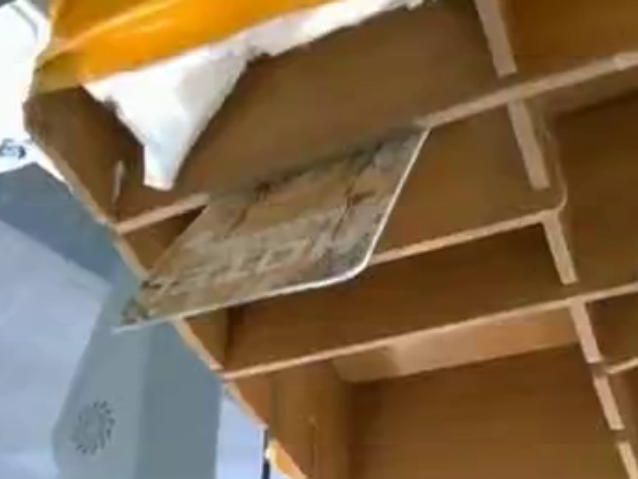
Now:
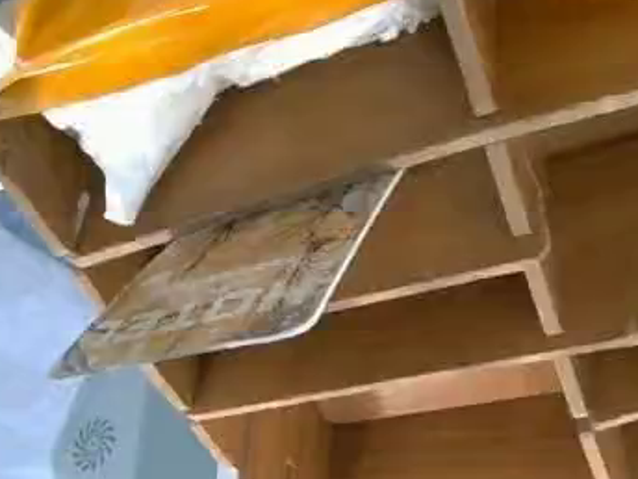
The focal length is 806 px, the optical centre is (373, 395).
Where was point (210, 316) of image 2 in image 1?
[262, 267]
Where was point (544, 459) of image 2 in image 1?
[557, 409]
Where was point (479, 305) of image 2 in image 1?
[496, 259]
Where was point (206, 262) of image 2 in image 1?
[248, 221]
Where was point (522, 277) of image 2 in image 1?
[540, 228]
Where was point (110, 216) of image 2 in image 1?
[149, 181]
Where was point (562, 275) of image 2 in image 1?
[577, 226]
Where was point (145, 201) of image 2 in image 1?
[182, 167]
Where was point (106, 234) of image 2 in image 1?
[145, 200]
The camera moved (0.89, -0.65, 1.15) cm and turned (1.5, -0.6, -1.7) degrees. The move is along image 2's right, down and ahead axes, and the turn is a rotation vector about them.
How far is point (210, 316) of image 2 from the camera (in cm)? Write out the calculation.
Match in image 1: (262, 267)
Lens distortion: small
With the camera's turn undone = (262, 267) rotated by (-1.5, 0.6, 1.7) degrees = (275, 286)
Parallax in x = 275 - 210 = 65 px
Pixels from centre = 275 - 373 = -98 px
Depth = (focal length · move right - pixels from centre · move ahead) / parallax = (806 · 0.89 - (-98) · 1.15) / 65 = (717.34 - (-112.7)) / 65 = 830.04 / 65 = 12.8 cm
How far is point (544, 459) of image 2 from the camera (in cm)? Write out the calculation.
Match in image 1: (557, 409)
Lens distortion: small
With the camera's turn undone = (557, 409) rotated by (-1.5, 0.6, 1.7) degrees = (565, 436)
Parallax in y = 436 - 459 = -23 px
Pixels from centre = 436 - 395 = 41 px
Depth = (focal length · move down - pixels from centre · move ahead) / parallax = (806 · (-0.65) - 41 · 1.15) / (-23) = (-523.9 - 47.15) / (-23) = -571.05 / (-23) = 24.8 cm
